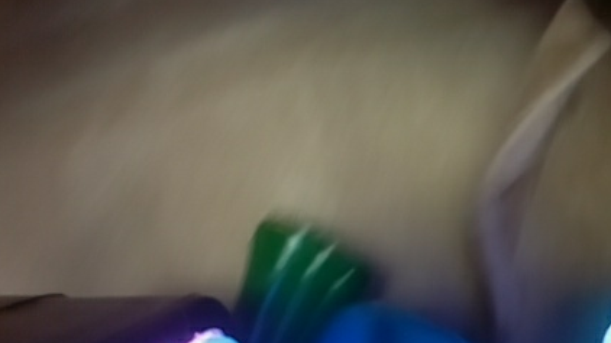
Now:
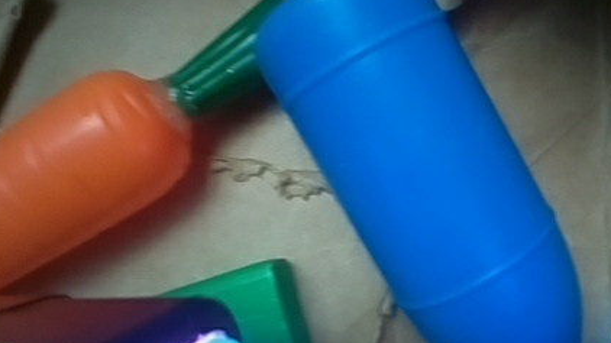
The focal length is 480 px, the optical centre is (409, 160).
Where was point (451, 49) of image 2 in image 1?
moved
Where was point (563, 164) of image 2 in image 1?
out of view
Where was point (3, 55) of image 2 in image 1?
out of view
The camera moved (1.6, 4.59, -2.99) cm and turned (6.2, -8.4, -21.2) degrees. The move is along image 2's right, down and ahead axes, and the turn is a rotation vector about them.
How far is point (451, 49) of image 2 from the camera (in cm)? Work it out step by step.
Same point in image 1: it moved, so can't triangulate
Estimated depth ≈ 8.1 cm
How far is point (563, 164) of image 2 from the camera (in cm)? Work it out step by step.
Same point in image 1: out of view, so can't triangulate
Estimated depth ≈ 11.5 cm
